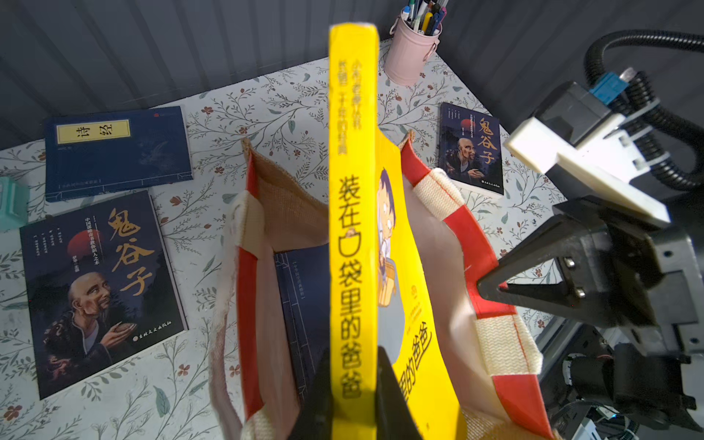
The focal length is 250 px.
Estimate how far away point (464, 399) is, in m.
0.205
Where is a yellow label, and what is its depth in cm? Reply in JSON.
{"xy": [72, 133], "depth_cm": 38.4}
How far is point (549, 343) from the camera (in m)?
0.438
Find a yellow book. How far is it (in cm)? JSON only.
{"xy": [360, 150], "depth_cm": 6.1}
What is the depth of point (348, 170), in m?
0.061
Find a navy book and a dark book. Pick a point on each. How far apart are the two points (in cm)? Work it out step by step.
Navy book: pixel (121, 150), depth ≈ 39.3 cm
Dark book: pixel (106, 309), depth ≈ 31.4 cm
Gap in the image plane ≈ 21.8 cm
Depth gap = 39.3 − 31.4 = 7.9 cm
Total distance = √(gap in the image plane² + depth gap²) = √(21.8² + 7.9²) = 23.2 cm
